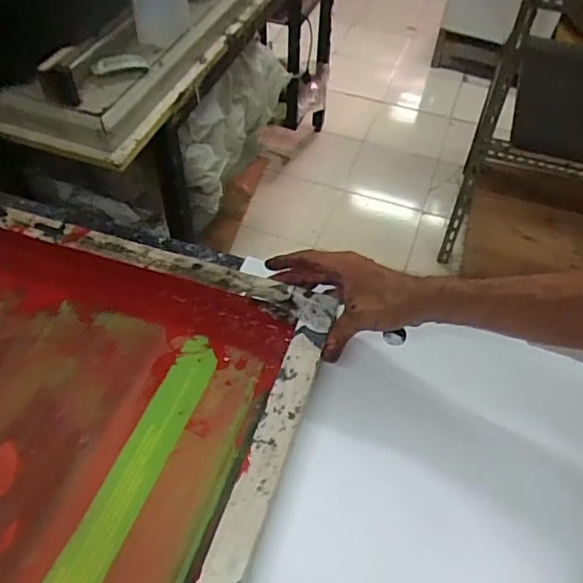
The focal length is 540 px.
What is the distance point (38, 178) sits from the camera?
120.6 cm

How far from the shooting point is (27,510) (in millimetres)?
461

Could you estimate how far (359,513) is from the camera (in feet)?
1.585

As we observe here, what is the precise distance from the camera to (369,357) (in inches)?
22.49

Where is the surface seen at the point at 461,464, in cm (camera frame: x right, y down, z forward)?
(16.2, 16.6, 51.8)

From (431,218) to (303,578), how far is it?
63.30 inches

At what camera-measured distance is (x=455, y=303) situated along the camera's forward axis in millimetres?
489

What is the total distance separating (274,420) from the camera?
1.551ft

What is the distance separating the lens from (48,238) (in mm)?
597

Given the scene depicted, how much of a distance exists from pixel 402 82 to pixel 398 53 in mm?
201

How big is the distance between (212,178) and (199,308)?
0.615m

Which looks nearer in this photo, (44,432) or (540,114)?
(44,432)

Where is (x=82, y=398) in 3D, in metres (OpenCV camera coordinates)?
(-0.201, 0.103, 0.520)

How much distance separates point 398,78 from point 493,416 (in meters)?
2.376

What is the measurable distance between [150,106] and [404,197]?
1.279 meters

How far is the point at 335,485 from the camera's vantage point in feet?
1.614

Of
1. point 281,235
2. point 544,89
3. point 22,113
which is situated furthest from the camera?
point 281,235

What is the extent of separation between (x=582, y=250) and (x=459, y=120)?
2.345ft

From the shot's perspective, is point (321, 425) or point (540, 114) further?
point (540, 114)

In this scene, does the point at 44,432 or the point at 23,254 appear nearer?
the point at 44,432

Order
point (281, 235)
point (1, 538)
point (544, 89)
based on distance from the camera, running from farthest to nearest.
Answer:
point (281, 235) → point (544, 89) → point (1, 538)

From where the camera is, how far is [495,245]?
1700mm

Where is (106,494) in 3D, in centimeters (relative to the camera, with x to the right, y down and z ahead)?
(-16.1, 17.6, 47.0)
